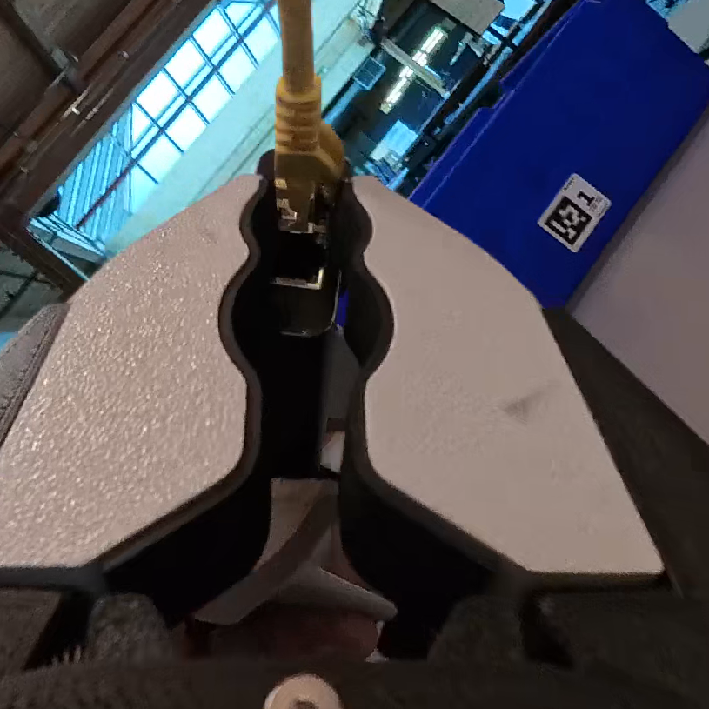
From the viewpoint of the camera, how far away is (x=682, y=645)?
0.07 meters

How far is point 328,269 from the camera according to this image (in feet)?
0.43

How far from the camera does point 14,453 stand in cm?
7.5

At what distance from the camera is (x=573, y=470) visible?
78 mm

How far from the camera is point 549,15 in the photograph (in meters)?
3.14

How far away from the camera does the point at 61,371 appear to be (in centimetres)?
8.4

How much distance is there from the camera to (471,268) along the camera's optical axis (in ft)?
0.34

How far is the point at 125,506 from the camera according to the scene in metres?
0.07

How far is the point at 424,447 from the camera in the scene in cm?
7.9

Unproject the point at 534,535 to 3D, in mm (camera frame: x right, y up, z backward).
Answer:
(16, -16, -72)
